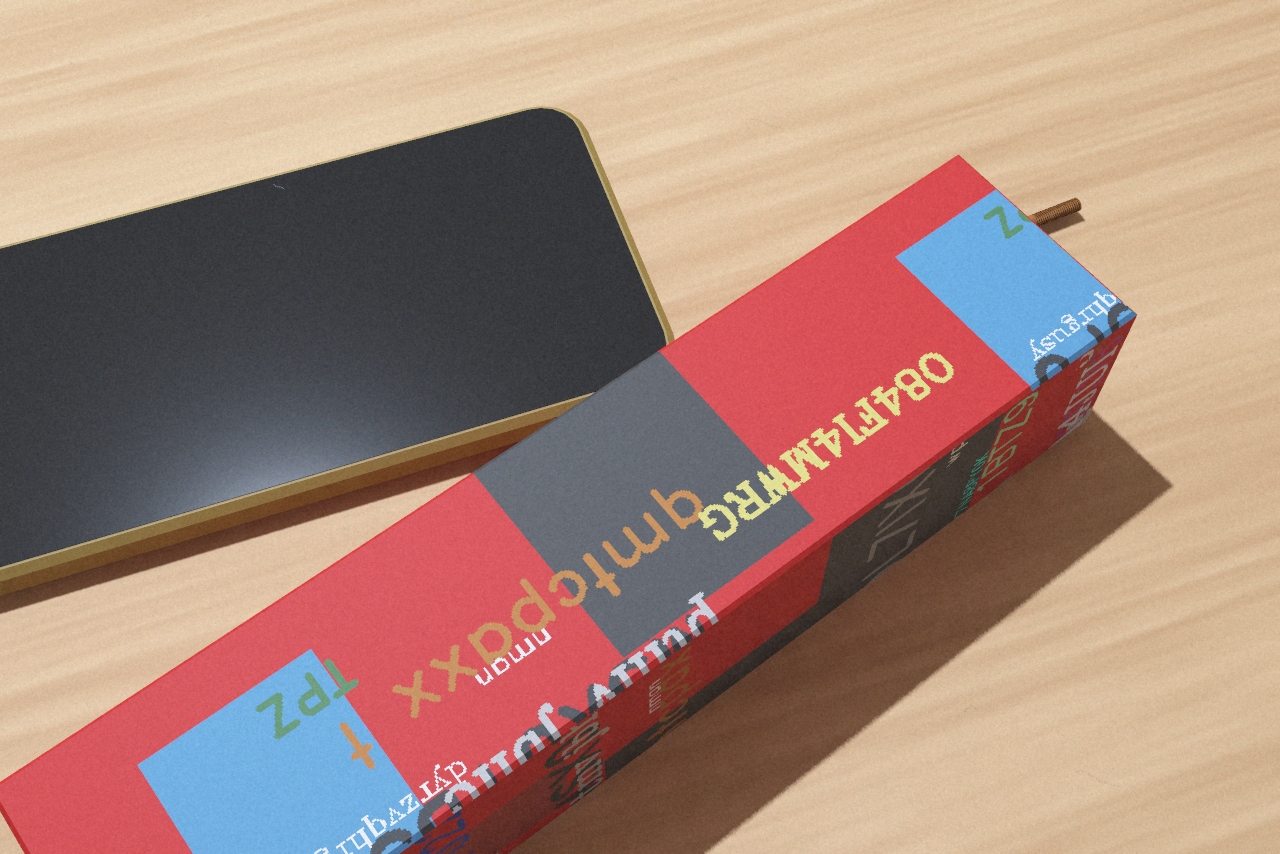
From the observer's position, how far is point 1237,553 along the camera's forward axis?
292 mm

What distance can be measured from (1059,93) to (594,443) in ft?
0.50

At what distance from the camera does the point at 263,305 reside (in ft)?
1.02

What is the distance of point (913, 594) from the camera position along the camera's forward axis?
28.8cm

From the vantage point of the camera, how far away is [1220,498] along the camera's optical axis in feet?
0.98

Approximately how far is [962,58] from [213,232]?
0.17 meters

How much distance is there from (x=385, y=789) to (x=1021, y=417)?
0.407 feet

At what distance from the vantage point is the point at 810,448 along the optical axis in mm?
260

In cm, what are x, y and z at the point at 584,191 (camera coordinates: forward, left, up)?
(32.4, 1.1, 4.8)

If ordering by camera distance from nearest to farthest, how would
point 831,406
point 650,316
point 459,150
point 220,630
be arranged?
point 831,406, point 220,630, point 650,316, point 459,150

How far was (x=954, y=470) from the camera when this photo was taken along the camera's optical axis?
270mm

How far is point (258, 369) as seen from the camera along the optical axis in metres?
0.30

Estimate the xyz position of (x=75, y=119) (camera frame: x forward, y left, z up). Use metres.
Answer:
(0.345, 0.123, 0.067)

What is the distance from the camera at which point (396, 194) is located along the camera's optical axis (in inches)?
12.76

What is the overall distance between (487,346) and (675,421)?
0.06m

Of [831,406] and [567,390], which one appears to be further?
[567,390]

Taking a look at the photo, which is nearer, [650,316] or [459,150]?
[650,316]

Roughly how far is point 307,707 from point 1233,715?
15.9 centimetres

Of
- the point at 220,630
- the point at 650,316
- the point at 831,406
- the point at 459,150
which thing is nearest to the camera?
the point at 831,406

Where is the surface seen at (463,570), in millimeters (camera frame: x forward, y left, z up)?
(249, 28, -23)

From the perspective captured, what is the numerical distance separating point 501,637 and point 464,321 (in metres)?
0.09

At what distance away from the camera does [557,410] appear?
29.9 cm
